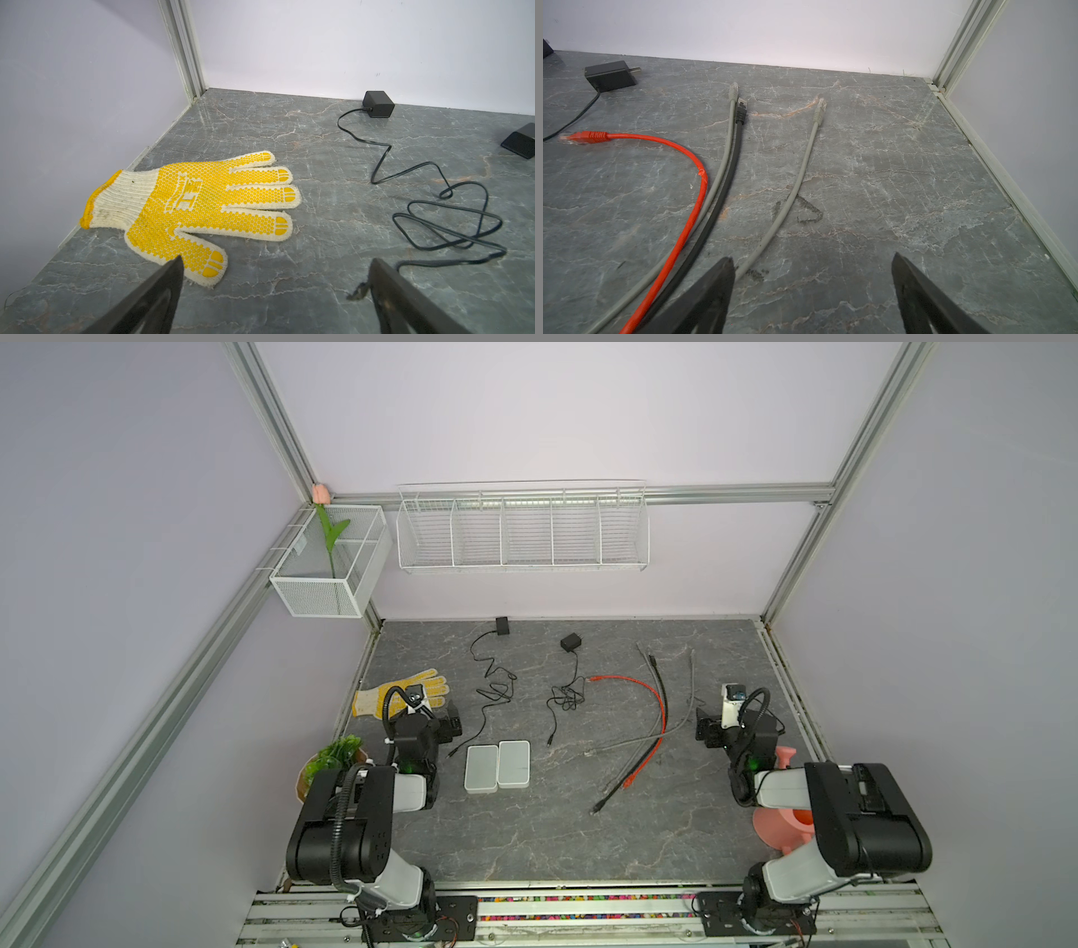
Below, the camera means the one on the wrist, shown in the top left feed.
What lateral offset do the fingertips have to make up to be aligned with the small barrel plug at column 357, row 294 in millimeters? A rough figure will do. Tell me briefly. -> 76 millimetres right.
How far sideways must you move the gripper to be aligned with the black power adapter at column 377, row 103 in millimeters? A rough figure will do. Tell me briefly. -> Approximately 190 millimetres right.
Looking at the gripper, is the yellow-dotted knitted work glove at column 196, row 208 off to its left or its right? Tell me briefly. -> The answer is left.
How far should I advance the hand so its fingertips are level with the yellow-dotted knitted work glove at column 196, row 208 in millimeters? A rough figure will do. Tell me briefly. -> About 110 millimetres, forward only.
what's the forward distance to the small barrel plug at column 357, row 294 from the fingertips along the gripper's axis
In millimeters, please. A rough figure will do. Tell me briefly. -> 36 millimetres.
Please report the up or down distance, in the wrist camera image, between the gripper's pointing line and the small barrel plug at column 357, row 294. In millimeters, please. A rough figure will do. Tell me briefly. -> About 78 millimetres down.
